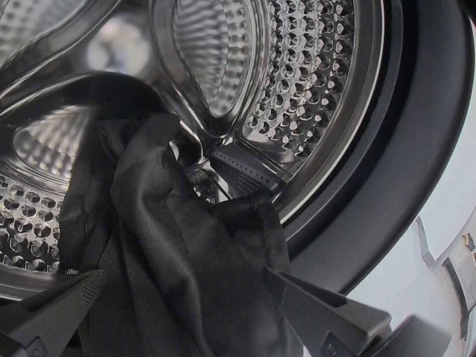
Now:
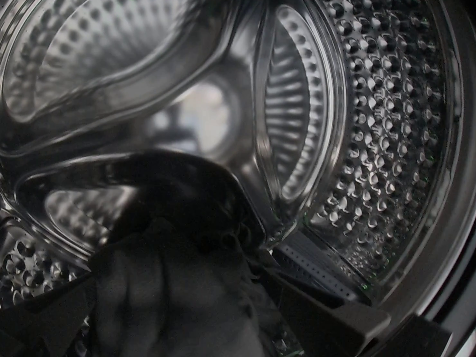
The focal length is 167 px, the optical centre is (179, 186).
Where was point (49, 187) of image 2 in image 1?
[14, 126]
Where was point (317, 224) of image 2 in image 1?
[246, 133]
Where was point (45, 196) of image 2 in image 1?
[13, 135]
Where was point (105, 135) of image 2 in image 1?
[50, 73]
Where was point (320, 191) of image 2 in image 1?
[251, 106]
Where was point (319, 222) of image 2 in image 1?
[248, 131]
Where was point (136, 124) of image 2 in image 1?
[71, 60]
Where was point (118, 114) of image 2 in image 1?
[57, 55]
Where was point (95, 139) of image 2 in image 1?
[43, 77]
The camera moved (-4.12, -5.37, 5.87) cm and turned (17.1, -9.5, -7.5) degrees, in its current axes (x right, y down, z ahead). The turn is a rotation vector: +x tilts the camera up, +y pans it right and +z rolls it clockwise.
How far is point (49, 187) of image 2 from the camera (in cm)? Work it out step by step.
Same point in image 1: (14, 126)
Lens distortion: too large to triangulate
Depth ≈ 16.6 cm
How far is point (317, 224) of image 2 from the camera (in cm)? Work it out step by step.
Same point in image 1: (246, 133)
Lens distortion: too large to triangulate
Depth ≈ 23.4 cm
